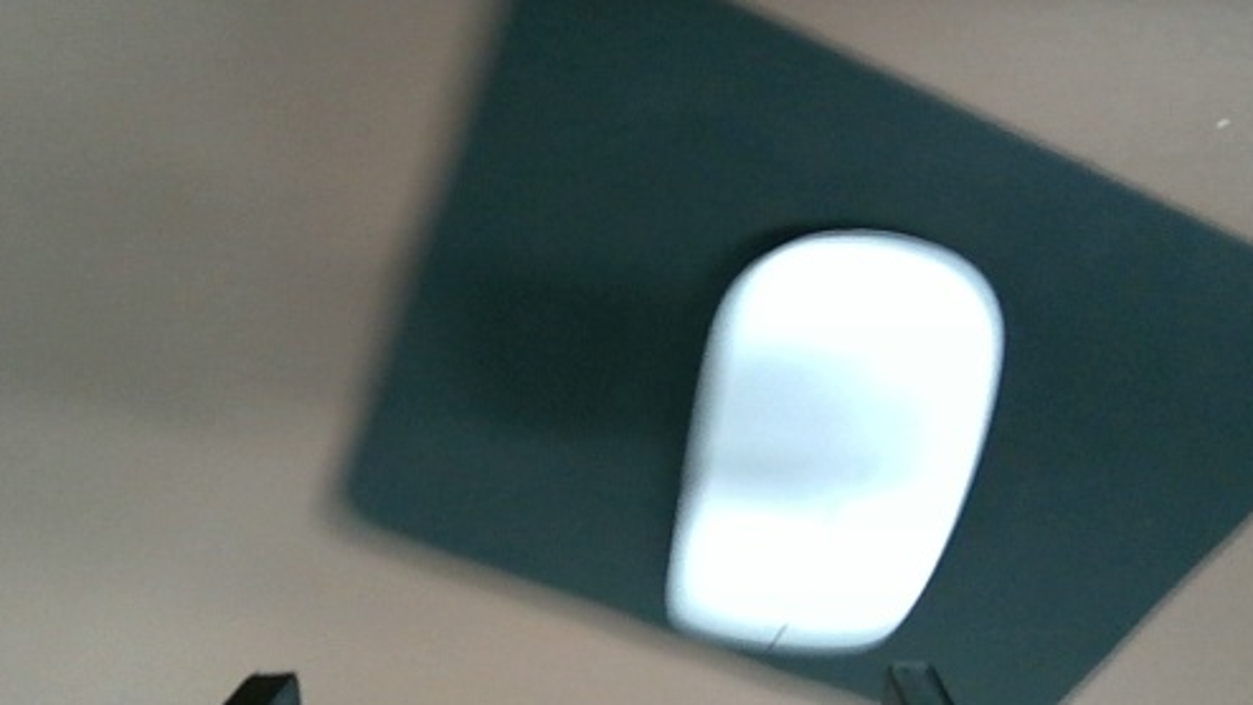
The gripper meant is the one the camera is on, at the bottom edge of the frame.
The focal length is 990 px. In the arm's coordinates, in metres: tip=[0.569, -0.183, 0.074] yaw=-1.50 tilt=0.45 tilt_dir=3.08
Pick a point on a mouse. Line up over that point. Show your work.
Mouse: pixel (838, 439)
Where the gripper would land: (637, 399)
Error right in the picture ≈ 0.046 m
Error up in the picture ≈ 0.000 m
Picture right, in the arm's axes = (cos(yaw), sin(yaw)) = (cos(-1.50), sin(-1.50)) = (0.071, -0.997)
Picture up, in the arm's axes = (-sin(yaw), cos(yaw)) = (0.997, 0.071)
Move = error right × picture right + error up × picture up = 0.046 × (0.071, -0.997) + 0.000 × (0.997, 0.071) = (0.003, -0.046) m
Goal = tip + move = (0.569, -0.183) + (0.003, -0.046) = (0.572, -0.229) m
Length of the move = √(0.003² + (-0.046)²) = 0.046 m
Lined up before the move (within 0.02 m)? 0.046 ≥ 0.02, so no
